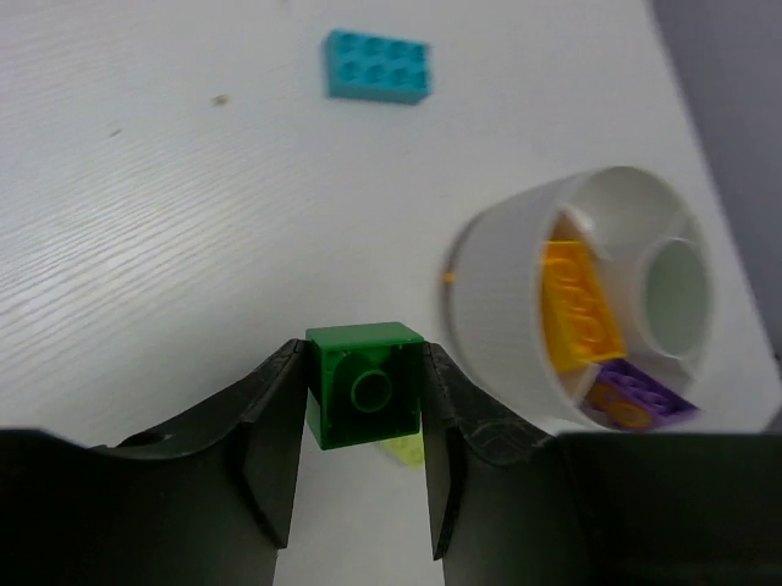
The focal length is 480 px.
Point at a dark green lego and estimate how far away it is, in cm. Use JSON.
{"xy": [364, 381], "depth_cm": 14.0}
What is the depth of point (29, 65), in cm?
22.0
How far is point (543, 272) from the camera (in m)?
0.237
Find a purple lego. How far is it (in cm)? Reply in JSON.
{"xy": [637, 402], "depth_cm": 24.7}
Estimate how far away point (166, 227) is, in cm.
24.5
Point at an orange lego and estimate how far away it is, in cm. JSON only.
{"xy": [579, 324], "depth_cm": 23.4}
